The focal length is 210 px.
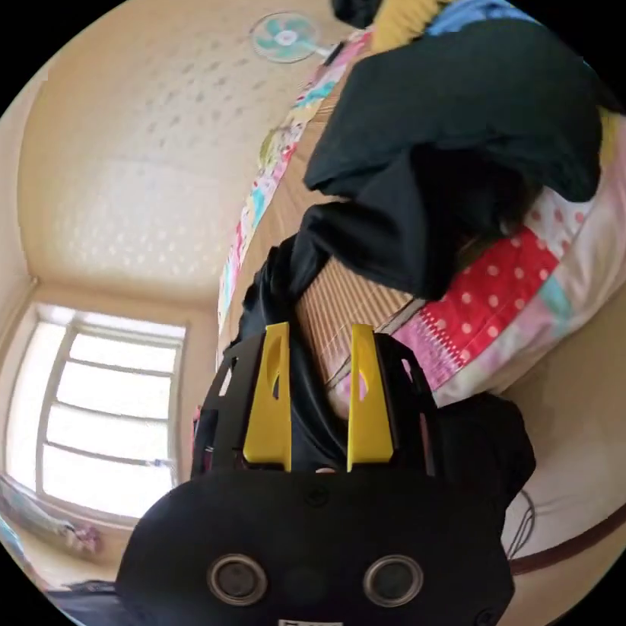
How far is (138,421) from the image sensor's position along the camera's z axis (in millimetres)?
1367

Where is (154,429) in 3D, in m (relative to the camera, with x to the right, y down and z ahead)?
(-1.409, 0.985, 1.401)

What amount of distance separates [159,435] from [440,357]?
214.8 centimetres

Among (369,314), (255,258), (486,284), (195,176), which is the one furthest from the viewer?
(195,176)

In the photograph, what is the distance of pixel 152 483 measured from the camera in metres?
1.089

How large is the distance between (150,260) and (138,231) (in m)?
0.320

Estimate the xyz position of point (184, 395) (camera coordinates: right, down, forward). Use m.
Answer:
(-1.127, 0.690, 1.580)

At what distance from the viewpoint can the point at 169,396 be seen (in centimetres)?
164.5

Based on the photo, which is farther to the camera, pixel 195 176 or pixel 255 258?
pixel 195 176

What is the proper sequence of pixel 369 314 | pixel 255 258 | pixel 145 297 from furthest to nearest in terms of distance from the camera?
pixel 145 297 > pixel 255 258 > pixel 369 314

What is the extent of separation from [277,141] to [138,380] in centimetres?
228.1

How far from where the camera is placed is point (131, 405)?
1.420 m

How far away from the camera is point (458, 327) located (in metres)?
0.177

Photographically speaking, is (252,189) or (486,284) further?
(252,189)

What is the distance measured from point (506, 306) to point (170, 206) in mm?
2061

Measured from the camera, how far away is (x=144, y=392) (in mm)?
1565

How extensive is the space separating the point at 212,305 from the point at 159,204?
1172mm

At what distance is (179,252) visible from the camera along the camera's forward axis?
175.0cm

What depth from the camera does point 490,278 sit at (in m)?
0.155

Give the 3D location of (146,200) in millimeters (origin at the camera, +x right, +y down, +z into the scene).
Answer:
(-1363, -955, 1320)

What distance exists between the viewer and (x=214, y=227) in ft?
5.529

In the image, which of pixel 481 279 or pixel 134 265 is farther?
pixel 134 265

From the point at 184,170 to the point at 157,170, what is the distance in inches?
8.96
